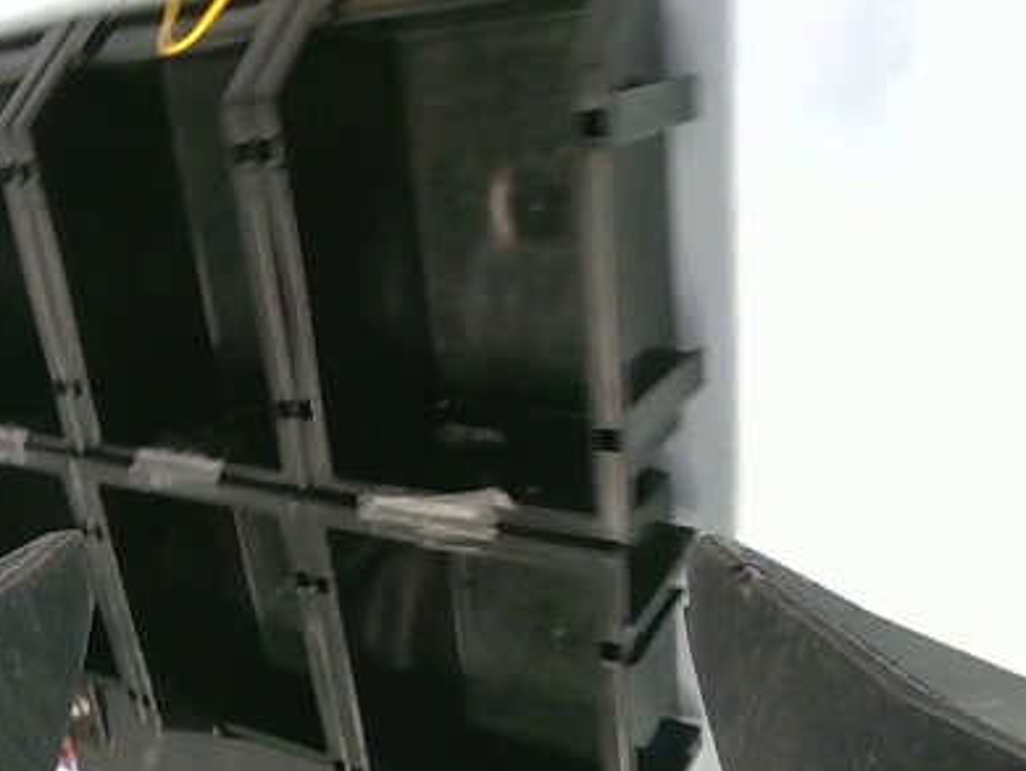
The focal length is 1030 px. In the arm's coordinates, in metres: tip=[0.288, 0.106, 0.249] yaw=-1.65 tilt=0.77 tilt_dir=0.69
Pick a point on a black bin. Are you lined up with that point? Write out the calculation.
Black bin: pixel (453, 124)
Going straight down, the gripper lands at: (795, 262)
Offset right in the picture: about -0.123 m
Offset up in the picture: about 0.038 m
Picture right, in the arm's axes = (cos(yaw), sin(yaw)) = (cos(-1.65), sin(-1.65)) = (-0.079, -0.997)
Picture up, in the arm's axes = (-sin(yaw), cos(yaw)) = (0.997, -0.079)
Move = offset right * picture right + offset up * picture up = -0.123 * (-0.079, -0.997) + 0.038 * (0.997, -0.079) = (0.048, 0.120) m
New position = tip + move = (0.288, 0.106) + (0.048, 0.120) = (0.336, 0.226) m
Length of the move = sqrt(0.048^2 + 0.120^2) = 0.129 m
Lined up (within 0.02 m)? 0.129 >= 0.02, so no
